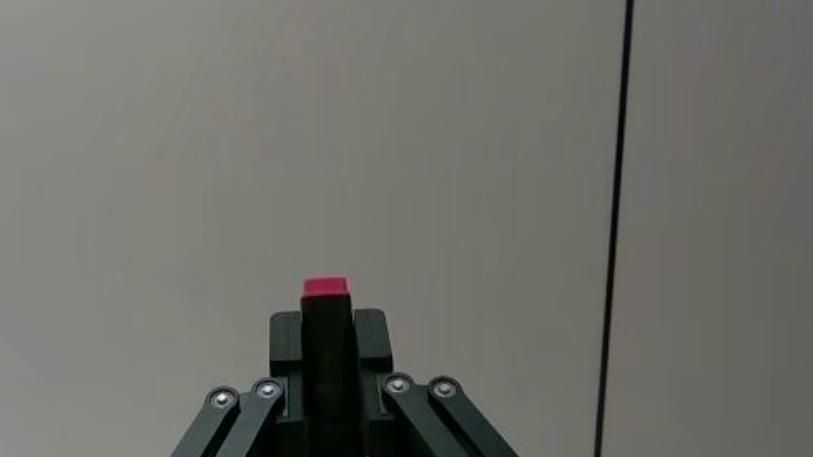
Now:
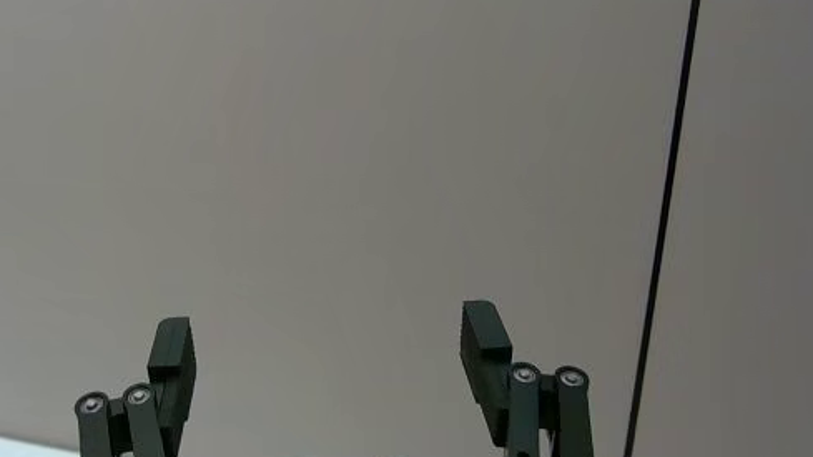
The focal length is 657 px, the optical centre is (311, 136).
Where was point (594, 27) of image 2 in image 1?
[534, 132]
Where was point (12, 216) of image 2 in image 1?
[16, 317]
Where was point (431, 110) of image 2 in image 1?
[390, 211]
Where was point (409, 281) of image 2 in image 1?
hidden
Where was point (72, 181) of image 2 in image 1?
[68, 284]
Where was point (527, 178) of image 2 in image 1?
[483, 270]
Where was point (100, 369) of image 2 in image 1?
[107, 452]
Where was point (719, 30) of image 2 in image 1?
[648, 132]
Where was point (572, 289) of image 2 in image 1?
[532, 369]
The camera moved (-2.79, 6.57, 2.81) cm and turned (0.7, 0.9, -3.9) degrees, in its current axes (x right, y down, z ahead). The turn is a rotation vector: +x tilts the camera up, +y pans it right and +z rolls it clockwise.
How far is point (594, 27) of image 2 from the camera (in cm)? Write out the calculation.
Same point in image 1: (534, 132)
Lens distortion: small
Corrected for the turn = (534, 132) rotated by (-0.7, -0.9, 3.9) degrees = (522, 155)
Parallax in y = 155 − 27 = 128 px
Pixels from centre = 155 − 136 = 19 px
Depth = (focal length × move down − pixels from centre × move ahead) ÷ parallax = (657 × 6.57 − 19 × 2.81) ÷ 128 = (4316.49 − 53.39) ÷ 128 = 4263.1 ÷ 128 = 33.3 cm
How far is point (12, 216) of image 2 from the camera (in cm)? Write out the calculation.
Same point in image 1: (16, 317)
Lens distortion: small
Corrected for the turn = (16, 317) rotated by (-0.7, -0.9, 3.9) degrees = (-10, 306)
Parallax in y = 306 − 216 = 90 px
Pixels from centre = 306 − 136 = 170 px
Depth = (focal length × move down − pixels from centre × move ahead) ÷ parallax = (657 × 6.57 − 170 × 2.81) ÷ 90 = (4316.49 − 477.7) ÷ 90 = 3838.79 ÷ 90 = 42.7 cm
